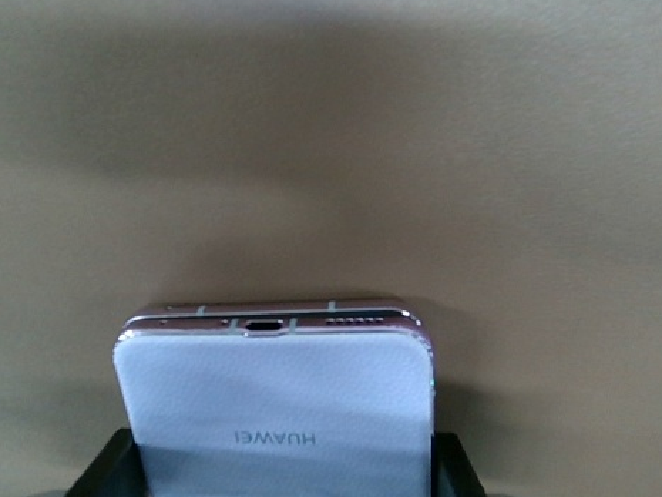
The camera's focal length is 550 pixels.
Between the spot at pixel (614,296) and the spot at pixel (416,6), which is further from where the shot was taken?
spot at pixel (614,296)

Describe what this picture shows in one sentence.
A pale lavender-white Huawei phone with a pinkish metallic edge is seen between two black gripper fingers against a plain brownish-beige surface.

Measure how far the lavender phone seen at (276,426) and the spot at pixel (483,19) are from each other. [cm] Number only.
10.2

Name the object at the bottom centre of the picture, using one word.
Phone

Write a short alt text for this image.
Pale Huawei phone between black gripper fingers

